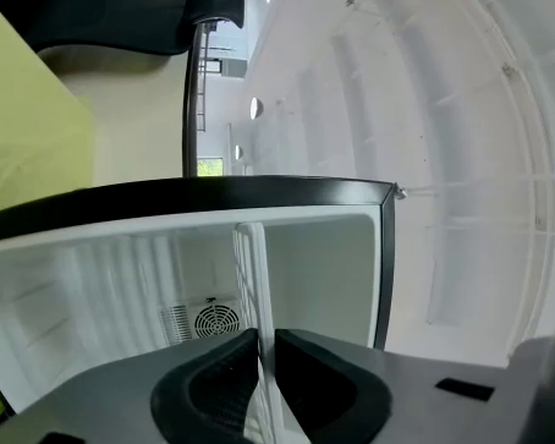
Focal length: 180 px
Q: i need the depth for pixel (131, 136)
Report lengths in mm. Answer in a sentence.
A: The depth of pixel (131, 136) is 355 mm.
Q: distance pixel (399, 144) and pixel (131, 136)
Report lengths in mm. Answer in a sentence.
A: Measured point to point, pixel (399, 144) and pixel (131, 136) are 2689 mm apart.
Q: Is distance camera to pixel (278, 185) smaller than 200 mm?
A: Yep
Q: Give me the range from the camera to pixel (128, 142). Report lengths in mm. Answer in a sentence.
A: Along the camera's viewing axis, pixel (128, 142) is 354 mm out.
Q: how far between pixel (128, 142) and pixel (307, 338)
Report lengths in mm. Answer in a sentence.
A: The estimated distance from pixel (307, 338) to pixel (128, 142) is 525 mm.
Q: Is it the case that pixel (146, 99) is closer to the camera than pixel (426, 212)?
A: Yep
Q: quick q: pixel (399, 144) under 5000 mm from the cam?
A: Yep
